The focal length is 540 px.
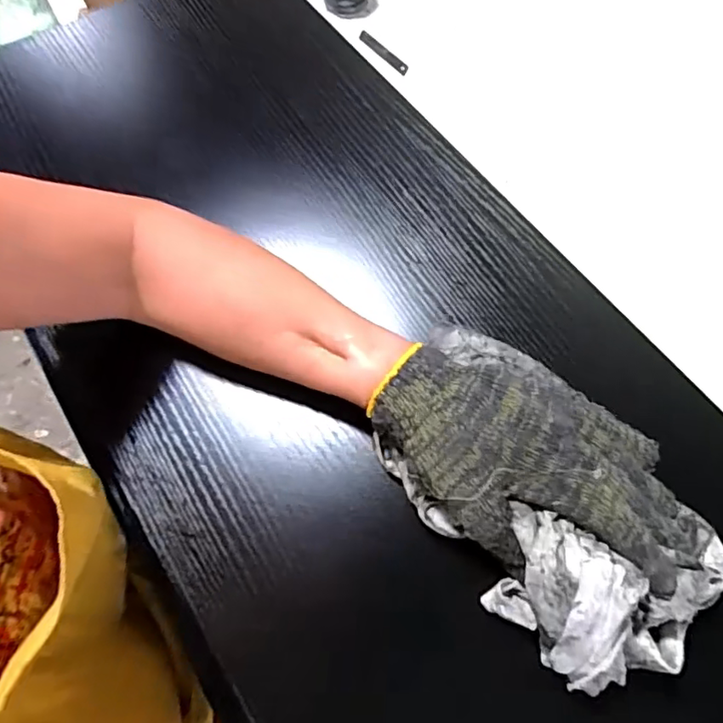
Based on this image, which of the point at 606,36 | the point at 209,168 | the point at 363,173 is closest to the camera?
the point at 363,173

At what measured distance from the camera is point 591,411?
304mm

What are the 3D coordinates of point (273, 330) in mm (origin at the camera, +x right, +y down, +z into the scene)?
(-46, -19, 321)

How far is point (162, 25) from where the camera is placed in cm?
58.9

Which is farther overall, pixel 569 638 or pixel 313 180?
pixel 313 180

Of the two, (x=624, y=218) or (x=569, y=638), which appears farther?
(x=624, y=218)

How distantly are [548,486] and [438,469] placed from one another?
54 mm

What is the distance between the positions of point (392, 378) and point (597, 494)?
0.389 ft

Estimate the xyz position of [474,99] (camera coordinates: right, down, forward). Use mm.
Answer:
(375, -856, 1660)

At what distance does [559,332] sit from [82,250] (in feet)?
0.93

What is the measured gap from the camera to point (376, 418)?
30.4 centimetres

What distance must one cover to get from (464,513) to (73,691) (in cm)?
18.2

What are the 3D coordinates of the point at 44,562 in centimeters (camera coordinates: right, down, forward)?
(-13.9, 8.9, 28.8)

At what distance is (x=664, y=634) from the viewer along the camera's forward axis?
0.26m

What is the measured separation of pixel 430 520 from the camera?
0.30 metres

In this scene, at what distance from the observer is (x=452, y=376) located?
0.30 meters

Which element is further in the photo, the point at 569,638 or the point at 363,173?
the point at 363,173

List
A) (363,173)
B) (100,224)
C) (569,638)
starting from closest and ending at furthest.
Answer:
(569,638) < (100,224) < (363,173)

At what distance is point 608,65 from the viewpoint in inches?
50.57

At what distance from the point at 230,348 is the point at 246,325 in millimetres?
25

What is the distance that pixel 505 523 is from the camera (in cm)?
27.1

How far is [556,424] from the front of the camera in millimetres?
270

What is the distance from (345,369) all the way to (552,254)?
174 millimetres
